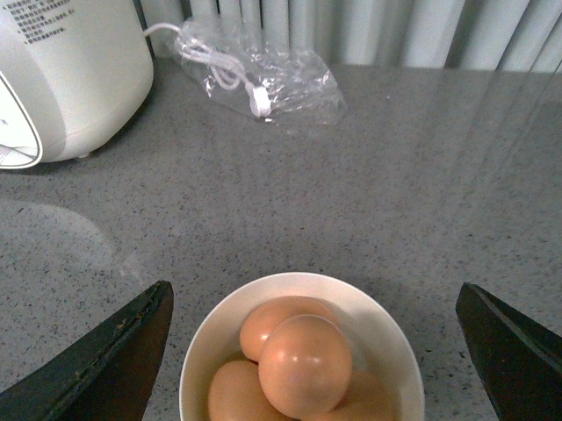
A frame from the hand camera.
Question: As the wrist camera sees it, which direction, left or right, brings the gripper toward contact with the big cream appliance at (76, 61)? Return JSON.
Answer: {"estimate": "left"}

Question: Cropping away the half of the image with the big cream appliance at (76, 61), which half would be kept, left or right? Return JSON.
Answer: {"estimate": "right"}

